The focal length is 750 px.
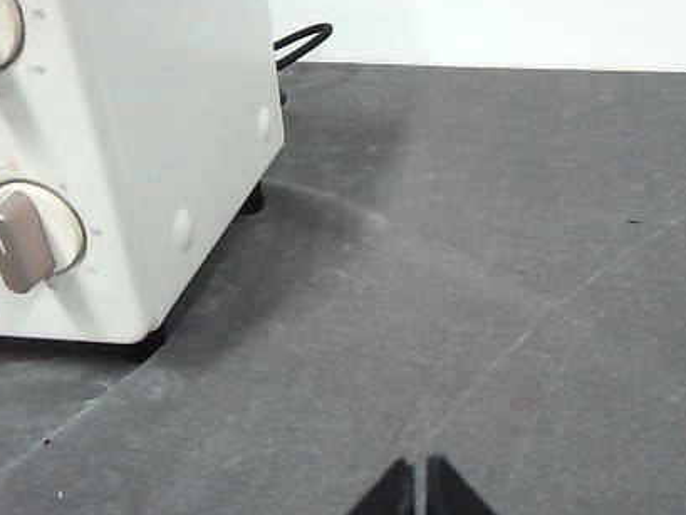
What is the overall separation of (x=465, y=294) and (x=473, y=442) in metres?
0.105

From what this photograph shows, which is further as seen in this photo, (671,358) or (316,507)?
(671,358)

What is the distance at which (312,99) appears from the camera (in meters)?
0.627

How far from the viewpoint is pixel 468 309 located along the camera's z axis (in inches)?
14.45

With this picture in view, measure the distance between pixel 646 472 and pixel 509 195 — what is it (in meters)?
0.234

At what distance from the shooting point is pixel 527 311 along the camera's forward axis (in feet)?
1.187

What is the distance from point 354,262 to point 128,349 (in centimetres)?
12.5

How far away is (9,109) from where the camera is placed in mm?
290

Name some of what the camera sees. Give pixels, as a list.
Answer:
- power cord [299, 42]

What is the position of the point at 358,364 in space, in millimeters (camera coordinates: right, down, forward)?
(7, 48, 337)

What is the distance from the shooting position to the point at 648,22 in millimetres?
636

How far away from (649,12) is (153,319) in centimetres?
51.0

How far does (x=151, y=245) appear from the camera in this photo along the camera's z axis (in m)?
0.326

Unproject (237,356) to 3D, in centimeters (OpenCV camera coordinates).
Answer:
(-4.8, 4.5, 35.0)

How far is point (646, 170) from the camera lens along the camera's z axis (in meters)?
0.487

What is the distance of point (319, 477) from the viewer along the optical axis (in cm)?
28.1

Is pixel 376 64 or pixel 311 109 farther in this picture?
pixel 376 64

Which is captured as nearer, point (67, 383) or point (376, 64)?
point (67, 383)
